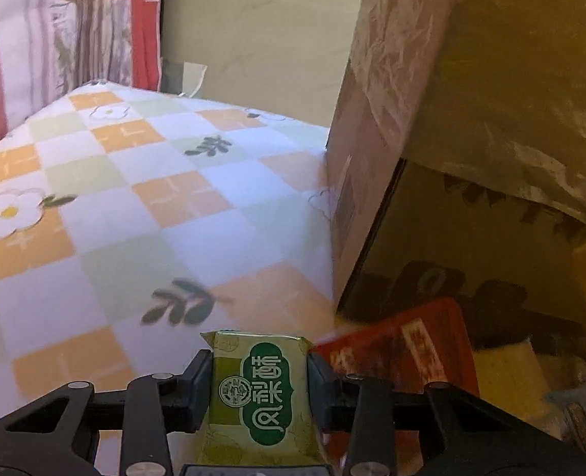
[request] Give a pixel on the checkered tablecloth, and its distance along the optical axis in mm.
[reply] (101, 241), 205 mm
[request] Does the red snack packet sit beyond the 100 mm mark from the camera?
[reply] yes
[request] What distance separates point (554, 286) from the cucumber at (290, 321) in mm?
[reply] not in view
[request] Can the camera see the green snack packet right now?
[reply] yes
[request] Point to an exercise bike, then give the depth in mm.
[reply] not found
